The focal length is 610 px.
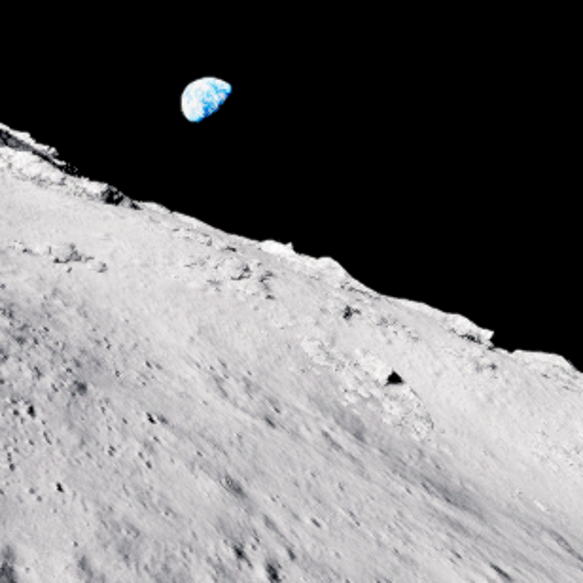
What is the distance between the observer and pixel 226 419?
999 inches

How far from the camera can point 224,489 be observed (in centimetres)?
1906

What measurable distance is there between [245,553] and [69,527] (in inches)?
169

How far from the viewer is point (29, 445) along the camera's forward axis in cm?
1695

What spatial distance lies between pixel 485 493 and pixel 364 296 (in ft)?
92.2

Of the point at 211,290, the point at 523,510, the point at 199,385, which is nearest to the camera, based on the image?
the point at 199,385

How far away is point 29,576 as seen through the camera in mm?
12641

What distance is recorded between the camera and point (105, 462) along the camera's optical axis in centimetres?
1771

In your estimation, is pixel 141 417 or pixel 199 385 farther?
pixel 199 385

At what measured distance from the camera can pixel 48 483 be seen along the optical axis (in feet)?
51.5

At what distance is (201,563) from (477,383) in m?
36.8

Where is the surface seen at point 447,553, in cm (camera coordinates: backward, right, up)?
(-2092, 559, -924)

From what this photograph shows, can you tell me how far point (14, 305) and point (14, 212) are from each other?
65.0 ft

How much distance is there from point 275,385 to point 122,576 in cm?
2050

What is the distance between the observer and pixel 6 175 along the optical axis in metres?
58.8

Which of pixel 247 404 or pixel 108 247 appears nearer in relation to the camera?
pixel 247 404

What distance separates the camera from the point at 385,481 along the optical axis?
26210mm

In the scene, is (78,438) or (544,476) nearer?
(78,438)

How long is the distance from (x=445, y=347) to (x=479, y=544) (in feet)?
94.6

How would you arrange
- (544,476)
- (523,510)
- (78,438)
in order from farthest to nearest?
(544,476) → (523,510) → (78,438)

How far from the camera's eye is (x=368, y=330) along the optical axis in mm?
48516

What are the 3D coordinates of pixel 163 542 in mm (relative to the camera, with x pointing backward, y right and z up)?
(-15222, -2873, -5951)

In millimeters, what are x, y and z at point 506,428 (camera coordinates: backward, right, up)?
(-42156, 15692, -9996)
